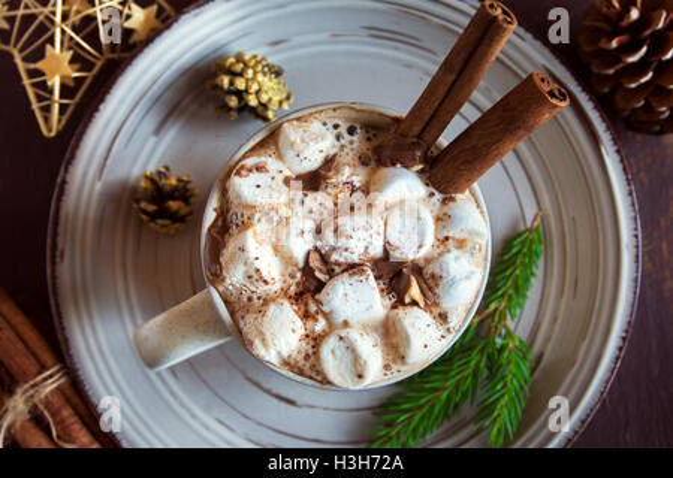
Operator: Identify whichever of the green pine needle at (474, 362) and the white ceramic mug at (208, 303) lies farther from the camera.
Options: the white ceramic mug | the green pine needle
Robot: the green pine needle
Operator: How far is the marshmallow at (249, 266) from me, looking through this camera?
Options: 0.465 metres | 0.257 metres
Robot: 0.257 metres
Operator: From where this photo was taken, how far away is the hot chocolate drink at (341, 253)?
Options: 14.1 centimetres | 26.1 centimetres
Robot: 26.1 centimetres
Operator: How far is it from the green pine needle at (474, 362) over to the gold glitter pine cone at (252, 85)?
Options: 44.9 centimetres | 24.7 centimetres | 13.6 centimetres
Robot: 13.6 centimetres
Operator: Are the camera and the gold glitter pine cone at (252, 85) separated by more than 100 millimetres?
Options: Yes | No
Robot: Yes
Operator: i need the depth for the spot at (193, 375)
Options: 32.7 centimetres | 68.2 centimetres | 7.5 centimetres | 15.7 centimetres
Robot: 32.7 centimetres
